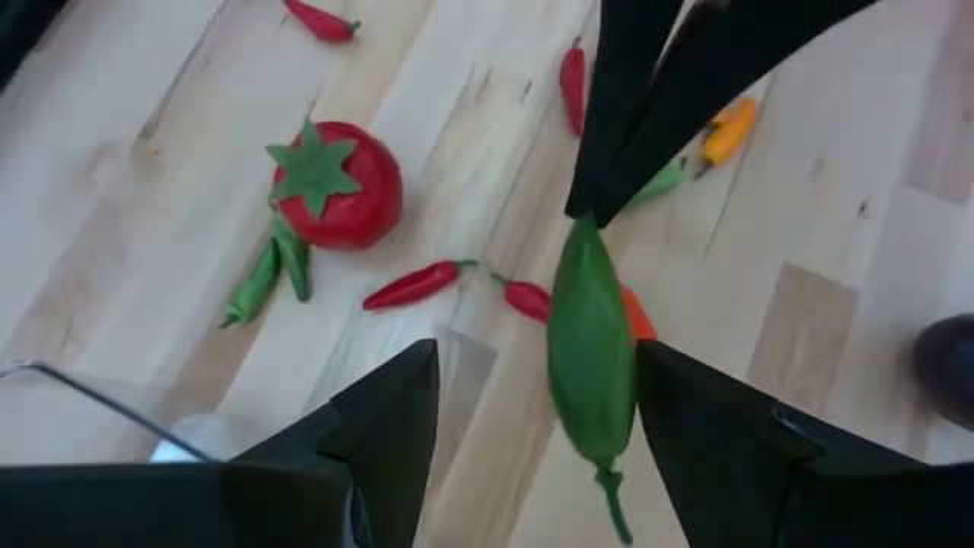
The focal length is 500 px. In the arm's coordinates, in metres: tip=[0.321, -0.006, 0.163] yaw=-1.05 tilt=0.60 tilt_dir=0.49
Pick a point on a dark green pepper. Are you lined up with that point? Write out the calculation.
Dark green pepper: pixel (589, 344)
Where the gripper would land if lowered straight down: (537, 365)
Offset right in the picture ~ 0.009 m
Offset up in the picture ~ 0.003 m
Picture right, in the arm's axes = (cos(yaw), sin(yaw)) = (cos(-1.05), sin(-1.05)) = (0.498, -0.867)
Picture up, in the arm's axes = (-sin(yaw), cos(yaw)) = (0.867, 0.498)
Move = offset right * picture right + offset up * picture up = 0.009 * (0.498, -0.867) + 0.003 * (0.867, 0.498) = (0.007, -0.006) m
Target = tip + move = (0.321, -0.006) + (0.007, -0.006) = (0.328, -0.012) m
Length of the move = sqrt(0.007**2 + (-0.006)**2) = 0.009 m
Lined up (within 0.02 m)? 0.009 < 0.02, so yes
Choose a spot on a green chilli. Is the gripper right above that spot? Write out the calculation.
Green chilli: pixel (292, 256)
Where the gripper would land if lowered straight down: (537, 365)
Offset right in the picture ~ -0.120 m
Offset up in the picture ~ 0.074 m
Picture right, in the arm's axes = (cos(yaw), sin(yaw)) = (cos(-1.05), sin(-1.05)) = (0.498, -0.867)
Picture up, in the arm's axes = (-sin(yaw), cos(yaw)) = (0.867, 0.498)
Move = offset right * picture right + offset up * picture up = -0.120 * (0.498, -0.867) + 0.074 * (0.867, 0.498) = (0.004, 0.141) m
Target = tip + move = (0.321, -0.006) + (0.004, 0.141) = (0.325, 0.135) m
Length of the move = sqrt(0.004**2 + 0.141**2) = 0.141 m
Lined up (within 0.02 m)? 0.141 >= 0.02, so no
